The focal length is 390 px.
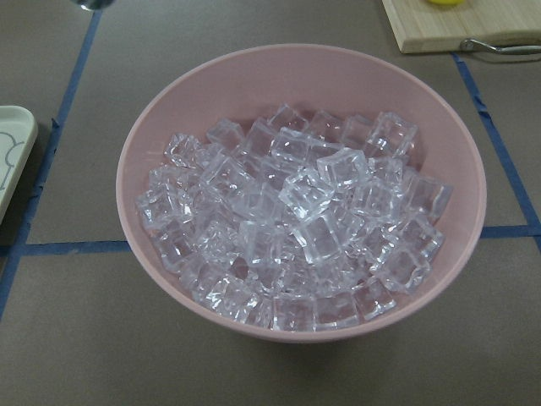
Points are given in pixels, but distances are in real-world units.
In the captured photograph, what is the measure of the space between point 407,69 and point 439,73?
0.103 ft

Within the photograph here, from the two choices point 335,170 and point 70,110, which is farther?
point 70,110

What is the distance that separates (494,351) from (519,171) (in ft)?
0.53

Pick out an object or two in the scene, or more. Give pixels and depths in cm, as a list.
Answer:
- pink bowl [296,78]: 29.0 cm
- ice [296,220]: 24.3 cm

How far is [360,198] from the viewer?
24.6cm

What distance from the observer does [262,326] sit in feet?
0.67

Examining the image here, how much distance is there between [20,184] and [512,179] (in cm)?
41.7

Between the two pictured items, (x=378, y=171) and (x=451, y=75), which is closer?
(x=378, y=171)

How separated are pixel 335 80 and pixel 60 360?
269mm

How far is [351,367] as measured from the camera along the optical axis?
0.830 ft

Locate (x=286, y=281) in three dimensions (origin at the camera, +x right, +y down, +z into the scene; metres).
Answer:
(0.009, 0.044, 0.227)

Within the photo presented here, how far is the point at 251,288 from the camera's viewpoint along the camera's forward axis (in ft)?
0.71

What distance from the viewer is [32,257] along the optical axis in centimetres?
29.8

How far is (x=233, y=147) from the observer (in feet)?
0.90

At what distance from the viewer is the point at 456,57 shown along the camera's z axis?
1.357 feet

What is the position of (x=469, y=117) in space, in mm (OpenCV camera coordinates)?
(186, -82, 367)

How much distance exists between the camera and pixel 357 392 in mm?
245

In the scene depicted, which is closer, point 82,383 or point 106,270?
point 82,383
